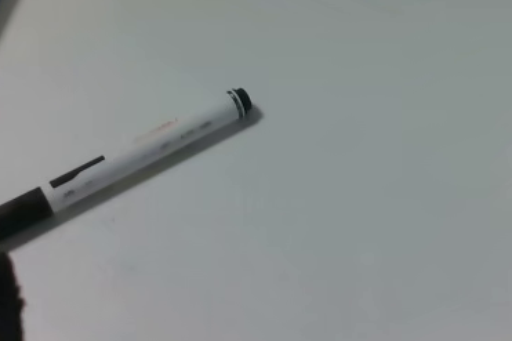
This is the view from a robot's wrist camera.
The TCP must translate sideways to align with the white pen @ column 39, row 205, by 13.3 centimeters left.
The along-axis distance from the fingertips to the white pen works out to 25.1 centimeters.
